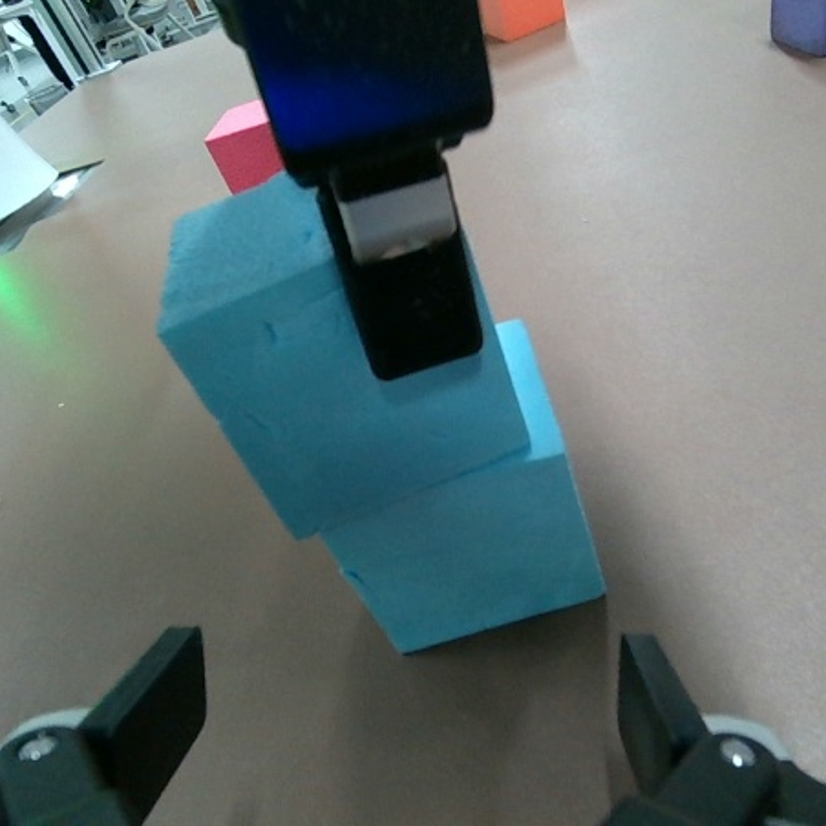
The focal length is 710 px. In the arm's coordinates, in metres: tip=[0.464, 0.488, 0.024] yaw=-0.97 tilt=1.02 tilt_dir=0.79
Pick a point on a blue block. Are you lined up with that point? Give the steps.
Blue block: at (337, 443)
Where the gripper would land if it went straight down: (462, 713)
Offset right in the picture ≈ -0.002 m
Offset up in the picture ≈ 0.021 m
Picture right, in the arm's axes = (cos(yaw), sin(yaw)) = (cos(-0.97), sin(-0.97)) = (0.565, -0.825)
Picture up, in the arm's axes = (-sin(yaw), cos(yaw)) = (0.825, 0.565)
Move = offset right × picture right + offset up × picture up = -0.002 × (0.565, -0.825) + 0.021 × (0.825, 0.565) = (0.016, 0.014) m
Target = tip + move = (0.464, 0.488) + (0.016, 0.014) = (0.480, 0.502) m
Length of the move = √(0.016² + 0.014²) = 0.021 m
Lined up (within 0.02 m)? 0.021 ≥ 0.02, so no
